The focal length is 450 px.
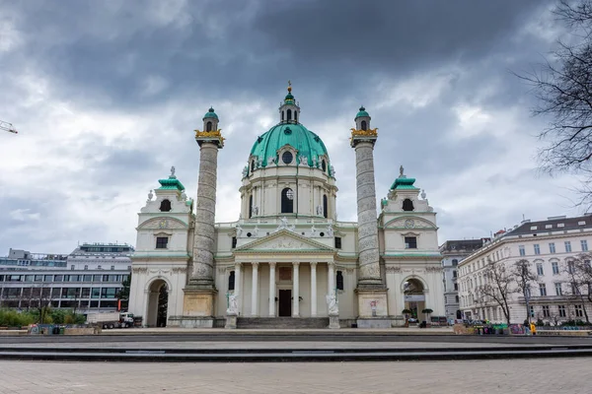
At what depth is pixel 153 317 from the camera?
183 feet

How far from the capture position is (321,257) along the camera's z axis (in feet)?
163

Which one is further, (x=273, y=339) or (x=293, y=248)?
(x=293, y=248)

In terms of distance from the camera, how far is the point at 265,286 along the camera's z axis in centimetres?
5247

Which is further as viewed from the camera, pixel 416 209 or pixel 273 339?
pixel 416 209

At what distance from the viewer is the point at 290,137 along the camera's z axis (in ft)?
209

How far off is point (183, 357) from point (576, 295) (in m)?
56.8

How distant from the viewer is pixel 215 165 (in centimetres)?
5297

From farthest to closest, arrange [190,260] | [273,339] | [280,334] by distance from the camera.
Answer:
[190,260] → [280,334] → [273,339]

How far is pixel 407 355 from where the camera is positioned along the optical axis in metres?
13.5

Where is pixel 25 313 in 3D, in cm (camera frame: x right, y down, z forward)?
(-3019, 1303, 5022)

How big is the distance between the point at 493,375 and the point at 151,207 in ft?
174

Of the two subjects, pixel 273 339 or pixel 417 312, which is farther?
pixel 417 312

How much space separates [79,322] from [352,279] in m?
31.8

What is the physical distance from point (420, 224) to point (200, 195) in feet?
88.4

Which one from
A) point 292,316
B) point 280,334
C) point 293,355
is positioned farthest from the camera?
point 292,316

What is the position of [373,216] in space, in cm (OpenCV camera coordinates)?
(867, 215, 5044)

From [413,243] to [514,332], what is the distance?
814 inches

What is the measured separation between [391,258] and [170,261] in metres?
26.7

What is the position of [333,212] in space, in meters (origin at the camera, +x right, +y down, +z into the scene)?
(5.40, 2.17, 64.00)

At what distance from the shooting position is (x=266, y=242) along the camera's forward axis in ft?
165

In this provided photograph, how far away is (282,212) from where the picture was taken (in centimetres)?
5950

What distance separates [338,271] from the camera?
2149 inches
